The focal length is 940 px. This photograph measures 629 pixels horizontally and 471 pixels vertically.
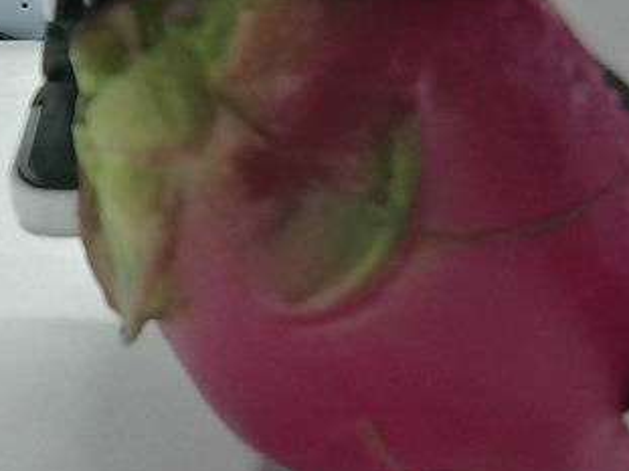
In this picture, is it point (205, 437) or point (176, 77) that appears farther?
point (205, 437)

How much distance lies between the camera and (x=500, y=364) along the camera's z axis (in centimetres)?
11.3

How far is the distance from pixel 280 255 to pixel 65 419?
116 mm

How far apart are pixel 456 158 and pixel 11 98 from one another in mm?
365

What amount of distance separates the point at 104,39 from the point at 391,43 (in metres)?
0.032

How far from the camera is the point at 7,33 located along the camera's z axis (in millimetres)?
551

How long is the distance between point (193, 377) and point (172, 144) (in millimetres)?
35

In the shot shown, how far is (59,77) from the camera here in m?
0.167

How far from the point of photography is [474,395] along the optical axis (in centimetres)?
11.5

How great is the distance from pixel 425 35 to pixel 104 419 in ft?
0.425

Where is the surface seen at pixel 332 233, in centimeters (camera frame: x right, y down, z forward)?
(0.2, 0.0, 10.3)

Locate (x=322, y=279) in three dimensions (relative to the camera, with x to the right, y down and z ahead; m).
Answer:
(0.001, 0.005, 0.104)

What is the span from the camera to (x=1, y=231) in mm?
291

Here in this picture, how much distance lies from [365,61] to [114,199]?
0.033 meters

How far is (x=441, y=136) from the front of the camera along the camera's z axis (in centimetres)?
10.6

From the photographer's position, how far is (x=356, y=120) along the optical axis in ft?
0.349

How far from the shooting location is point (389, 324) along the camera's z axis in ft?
0.353

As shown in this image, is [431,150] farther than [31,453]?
No

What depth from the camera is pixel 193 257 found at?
0.349ft

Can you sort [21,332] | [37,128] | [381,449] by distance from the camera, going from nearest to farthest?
[381,449] → [37,128] → [21,332]

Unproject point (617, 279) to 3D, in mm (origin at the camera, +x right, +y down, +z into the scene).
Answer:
(36, 5, 115)

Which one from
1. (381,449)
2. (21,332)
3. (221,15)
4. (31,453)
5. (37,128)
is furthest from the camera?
(21,332)
